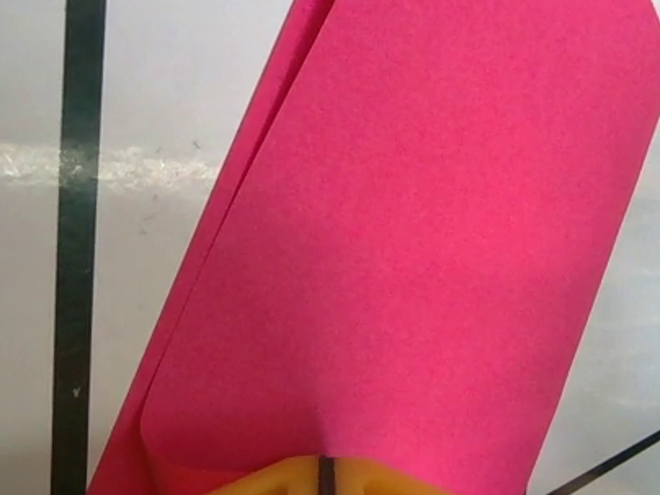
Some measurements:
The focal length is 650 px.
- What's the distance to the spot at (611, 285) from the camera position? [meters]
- ~0.155 m.
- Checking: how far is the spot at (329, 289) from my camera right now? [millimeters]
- ~89 mm.
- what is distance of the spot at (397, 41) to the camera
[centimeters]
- ~9.0 cm.
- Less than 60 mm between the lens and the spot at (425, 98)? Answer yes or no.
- No.
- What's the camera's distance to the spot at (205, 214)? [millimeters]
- ~75 mm.
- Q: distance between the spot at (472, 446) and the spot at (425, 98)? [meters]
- ~0.065 m.
